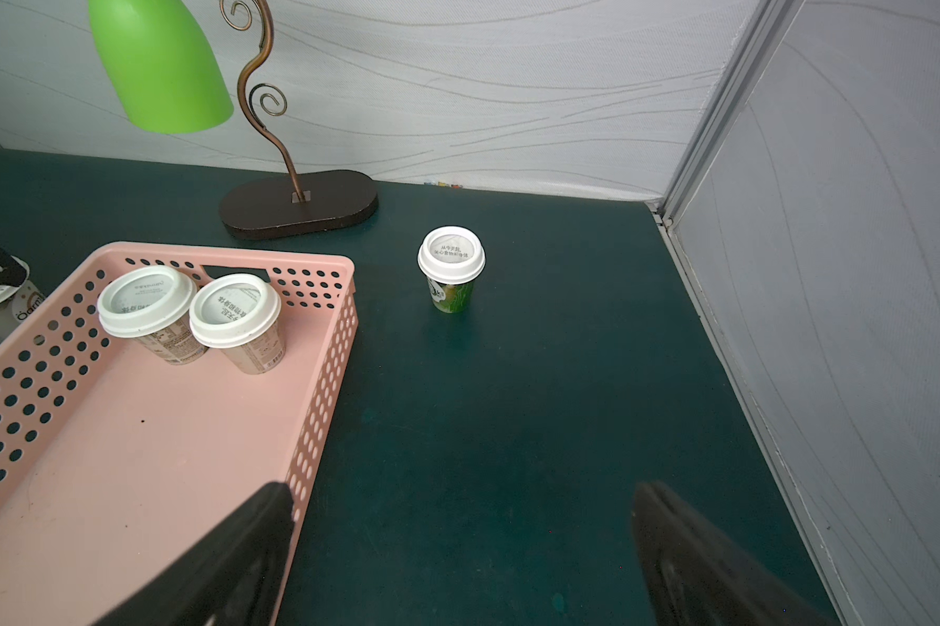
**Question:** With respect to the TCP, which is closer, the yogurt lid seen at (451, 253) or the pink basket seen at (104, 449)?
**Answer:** the yogurt lid

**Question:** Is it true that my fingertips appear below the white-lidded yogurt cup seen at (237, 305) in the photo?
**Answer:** yes

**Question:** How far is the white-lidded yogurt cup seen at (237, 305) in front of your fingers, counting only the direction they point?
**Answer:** 22.7 centimeters

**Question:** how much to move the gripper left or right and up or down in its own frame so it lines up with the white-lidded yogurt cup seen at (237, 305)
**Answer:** 20.5 centimeters to the left and 5.9 centimeters down

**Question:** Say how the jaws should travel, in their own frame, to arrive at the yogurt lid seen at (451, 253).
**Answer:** 0.8 centimeters to the left, 3.8 centimeters down and 30.5 centimeters forward

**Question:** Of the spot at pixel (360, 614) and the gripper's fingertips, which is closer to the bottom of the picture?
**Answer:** the spot at pixel (360, 614)

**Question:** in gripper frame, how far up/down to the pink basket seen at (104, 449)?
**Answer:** 15.7 centimeters down

